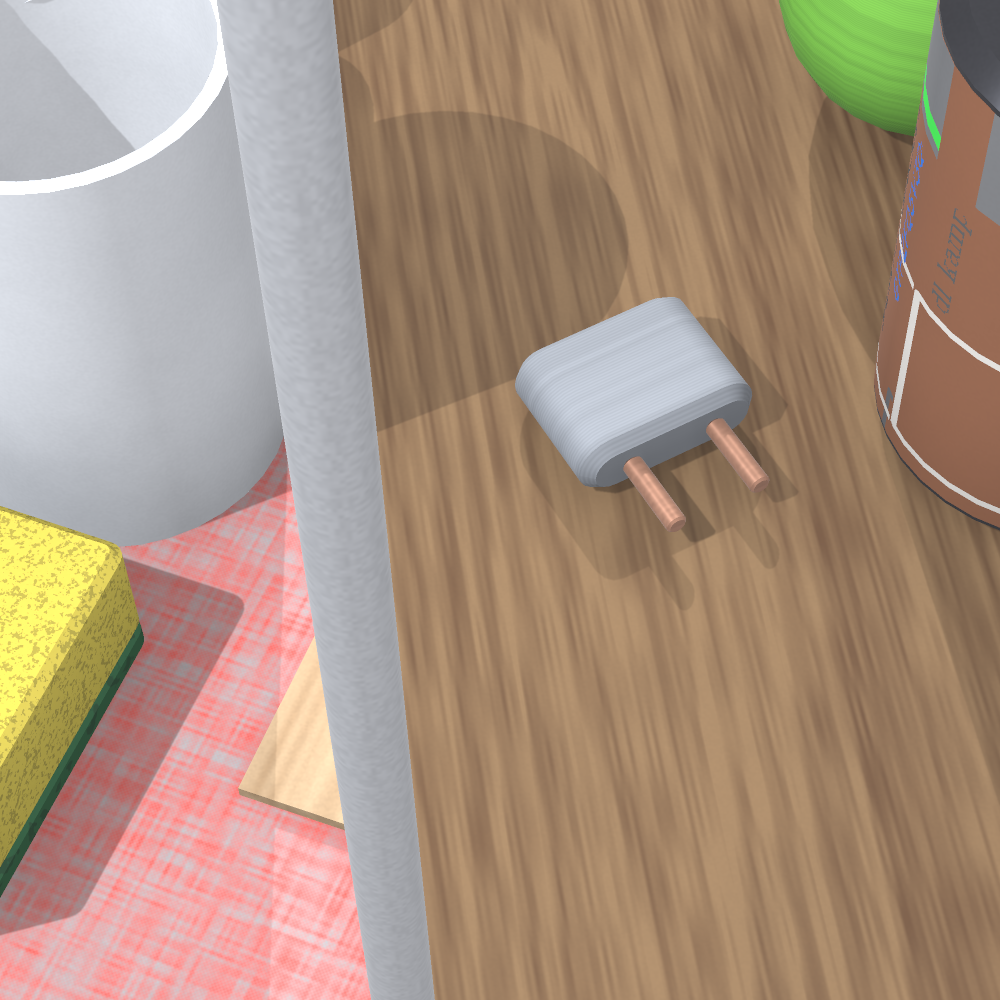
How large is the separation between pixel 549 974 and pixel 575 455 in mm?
105

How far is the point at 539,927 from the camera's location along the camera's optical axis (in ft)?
1.372

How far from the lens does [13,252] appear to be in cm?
40.6

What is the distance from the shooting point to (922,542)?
1.523 ft

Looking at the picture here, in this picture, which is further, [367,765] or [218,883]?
[218,883]

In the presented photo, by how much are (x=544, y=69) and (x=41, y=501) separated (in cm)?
15.9

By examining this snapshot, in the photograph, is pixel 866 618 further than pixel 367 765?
Yes

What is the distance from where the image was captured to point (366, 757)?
0.922 feet

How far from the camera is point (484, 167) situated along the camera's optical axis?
52.5 cm

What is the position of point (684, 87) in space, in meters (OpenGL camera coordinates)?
(0.042, 0.093, -0.538)

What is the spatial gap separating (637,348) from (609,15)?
112mm

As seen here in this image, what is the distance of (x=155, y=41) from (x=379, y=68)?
101 millimetres

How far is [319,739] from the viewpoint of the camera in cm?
44.8

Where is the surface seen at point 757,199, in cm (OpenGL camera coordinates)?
(5.6, 6.5, -51.8)

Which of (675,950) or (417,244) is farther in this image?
(417,244)

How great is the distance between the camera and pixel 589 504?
1.546 ft

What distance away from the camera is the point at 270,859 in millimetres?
436

